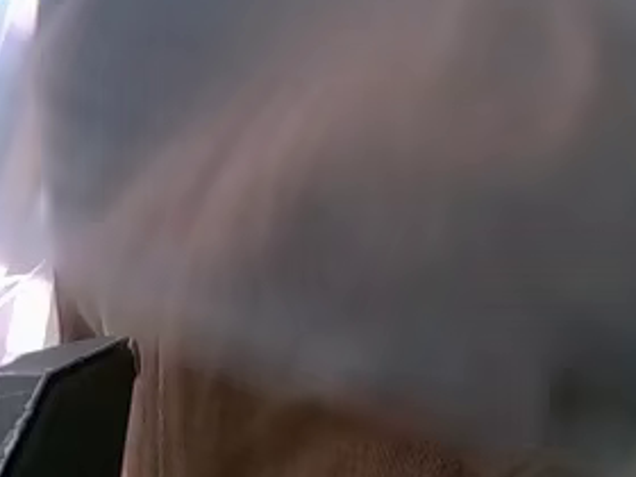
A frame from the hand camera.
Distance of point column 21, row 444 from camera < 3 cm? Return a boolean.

false

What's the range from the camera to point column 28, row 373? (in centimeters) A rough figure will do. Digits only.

8

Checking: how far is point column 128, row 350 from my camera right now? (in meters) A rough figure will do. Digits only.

0.10

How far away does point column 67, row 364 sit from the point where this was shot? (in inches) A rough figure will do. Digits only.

3

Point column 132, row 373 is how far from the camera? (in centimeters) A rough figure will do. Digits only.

10

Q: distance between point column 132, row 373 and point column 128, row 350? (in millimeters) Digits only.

4

